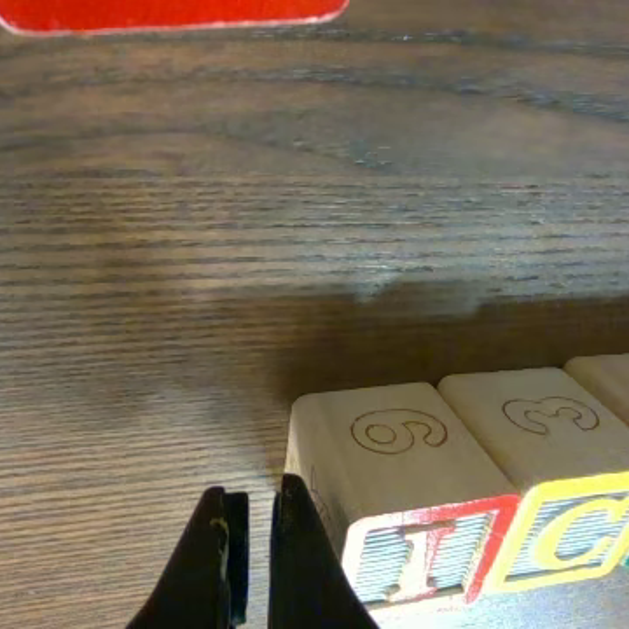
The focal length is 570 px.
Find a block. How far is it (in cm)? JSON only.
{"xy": [589, 474], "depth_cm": 9.4}
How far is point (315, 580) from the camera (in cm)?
6.3
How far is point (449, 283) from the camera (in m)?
0.105
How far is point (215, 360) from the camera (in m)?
0.103
